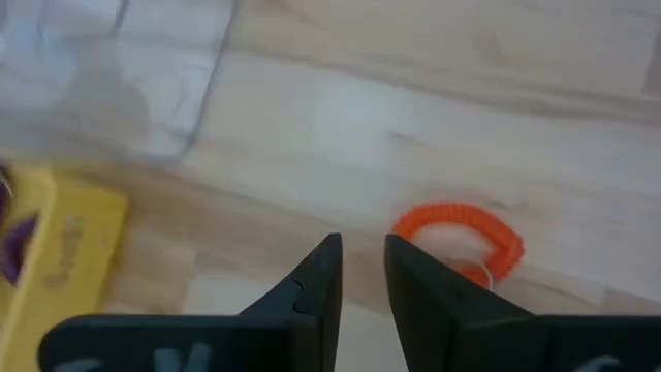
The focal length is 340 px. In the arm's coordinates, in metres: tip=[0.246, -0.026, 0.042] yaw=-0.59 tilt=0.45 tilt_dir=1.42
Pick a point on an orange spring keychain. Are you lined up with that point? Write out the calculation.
Orange spring keychain: pixel (430, 213)
Spot straight below the gripper: (376, 231)
Error right in the picture ≈ 0.025 m
Error up in the picture ≈ 0.009 m
Picture right, in the arm's axes = (cos(yaw), sin(yaw)) = (cos(-0.59), sin(-0.59)) = (0.831, -0.556)
Picture up, in the arm's axes = (-sin(yaw), cos(yaw)) = (0.556, 0.831)
Move = error right × picture right + error up × picture up = 0.025 × (0.831, -0.556) + 0.009 × (0.556, 0.831) = (0.026, -0.006) m
Target = tip + move = (0.246, -0.026) + (0.026, -0.006) = (0.272, -0.032) m
Length of the move = √(0.026² + (-0.006)²) = 0.027 m
Lined up (within 0.02 m)? 0.027 ≥ 0.02, so no
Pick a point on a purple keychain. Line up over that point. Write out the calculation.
Purple keychain: pixel (14, 242)
Spot straight below the gripper: (376, 231)
Error right in the picture ≈ -0.204 m
Error up in the picture ≈ -0.010 m
Picture right, in the arm's axes = (cos(yaw), sin(yaw)) = (cos(-0.59), sin(-0.59)) = (0.831, -0.556)
Picture up, in the arm's axes = (-sin(yaw), cos(yaw)) = (0.556, 0.831)
Move = error right × picture right + error up × picture up = -0.204 × (0.831, -0.556) + (-0.010) × (0.556, 0.831) = (-0.175, 0.105) m
Target = tip + move = (0.246, -0.026) + (-0.175, 0.105) = (0.071, 0.079) m
Length of the move = √((-0.175)² + 0.105²) = 0.204 m
Lined up before the move (within 0.02 m)? 0.204 ≥ 0.02, so no
